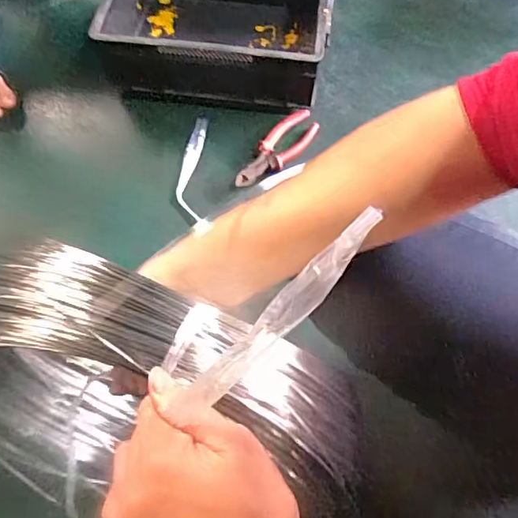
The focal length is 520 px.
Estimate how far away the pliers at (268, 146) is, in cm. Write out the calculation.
Edges: (234, 186), (311, 114)
Real size across the view ~ 16.2 cm
Size in the image = sqrt((311 - 234)**2 + (186 - 114)**2) = 105 px
Depth = focal length * real size / size in the image = 520 * 16.2 / 105 = 80.2 cm
